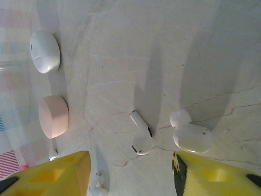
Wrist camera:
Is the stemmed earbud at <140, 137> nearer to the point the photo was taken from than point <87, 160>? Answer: no
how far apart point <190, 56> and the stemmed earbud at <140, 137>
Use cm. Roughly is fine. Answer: It comes to 7 centimetres.
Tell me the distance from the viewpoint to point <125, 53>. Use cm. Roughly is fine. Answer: It's 12 centimetres away.
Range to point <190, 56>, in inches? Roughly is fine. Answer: Roughly 4 inches from the viewpoint.
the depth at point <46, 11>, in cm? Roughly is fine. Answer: It's roughly 19 centimetres from the lens.
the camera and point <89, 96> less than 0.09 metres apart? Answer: no
